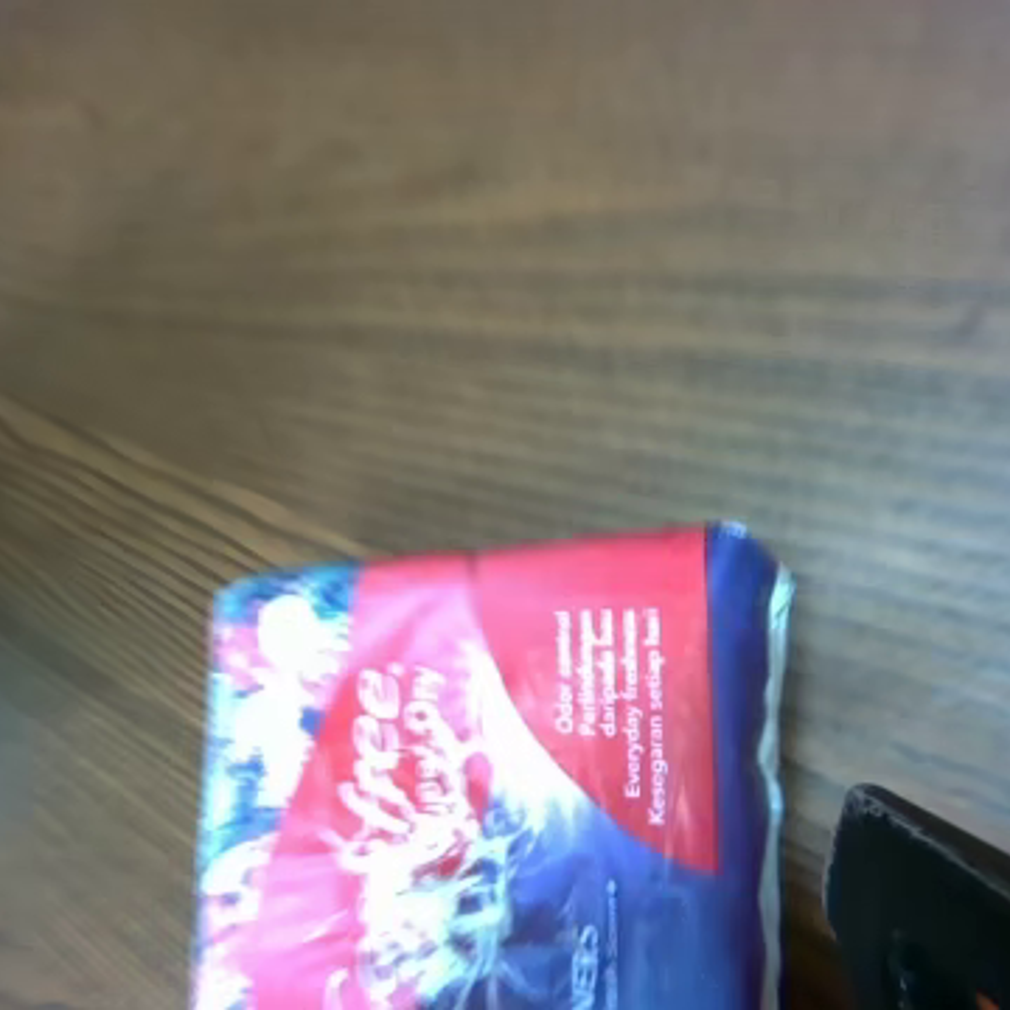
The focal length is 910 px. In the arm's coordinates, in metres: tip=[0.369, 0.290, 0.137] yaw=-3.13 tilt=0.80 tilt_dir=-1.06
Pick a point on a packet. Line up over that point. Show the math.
Packet: pixel (495, 758)
Going straight down, the gripper lands at: (580, 794)
Offset right in the picture: about -0.017 m
Offset up in the picture: about 0.005 m
Picture right, in the arm's axes = (cos(yaw), sin(yaw)) = (cos(-3.13), sin(-3.13)) = (-1.000, -0.012)
Picture up, in the arm's axes = (-sin(yaw), cos(yaw)) = (0.012, -1.000)
Move = offset right * picture right + offset up * picture up = -0.017 * (-1.000, -0.012) + 0.005 * (0.012, -1.000) = (0.017, -0.005) m
New position = tip + move = (0.369, 0.290) + (0.017, -0.005) = (0.386, 0.285) m
Length of the move = sqrt(0.017^2 + (-0.005)^2) = 0.018 m
Lined up before moving (within 0.02 m)? 0.018 < 0.02, so yes
